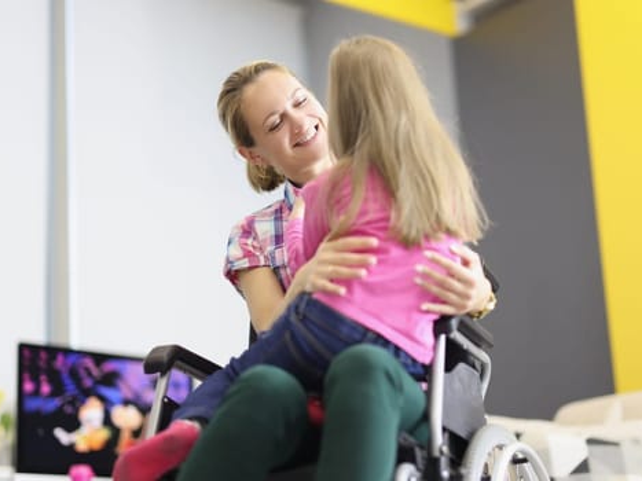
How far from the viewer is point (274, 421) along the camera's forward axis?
1.29 m

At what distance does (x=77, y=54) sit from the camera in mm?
3971

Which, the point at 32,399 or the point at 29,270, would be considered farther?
the point at 29,270

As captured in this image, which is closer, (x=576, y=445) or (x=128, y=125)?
(x=576, y=445)

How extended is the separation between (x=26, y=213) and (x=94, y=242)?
258 mm

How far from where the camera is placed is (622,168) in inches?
155

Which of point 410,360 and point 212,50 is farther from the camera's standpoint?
point 212,50

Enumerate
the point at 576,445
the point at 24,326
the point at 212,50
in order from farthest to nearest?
the point at 212,50 → the point at 24,326 → the point at 576,445

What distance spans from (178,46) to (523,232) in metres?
1.59

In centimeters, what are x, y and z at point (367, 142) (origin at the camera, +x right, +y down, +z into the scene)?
(7, -14, 150)

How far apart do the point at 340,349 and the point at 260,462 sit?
21 centimetres

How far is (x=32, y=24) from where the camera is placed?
3.95 metres

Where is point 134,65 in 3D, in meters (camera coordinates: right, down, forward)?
(-0.73, -0.69, 4.13)

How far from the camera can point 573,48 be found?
419cm

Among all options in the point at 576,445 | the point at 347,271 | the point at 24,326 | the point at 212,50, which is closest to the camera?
the point at 347,271

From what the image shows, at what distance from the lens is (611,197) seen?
13.0 ft

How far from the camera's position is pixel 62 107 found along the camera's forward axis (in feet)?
12.7

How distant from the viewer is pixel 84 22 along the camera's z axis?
4.02m

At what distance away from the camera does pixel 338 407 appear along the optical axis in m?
1.26

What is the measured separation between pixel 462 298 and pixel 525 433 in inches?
68.7

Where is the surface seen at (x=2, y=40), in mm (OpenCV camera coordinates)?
(-1167, -732, 3856)

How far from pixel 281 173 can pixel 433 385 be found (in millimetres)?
716

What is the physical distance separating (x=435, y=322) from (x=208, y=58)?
3.12 metres
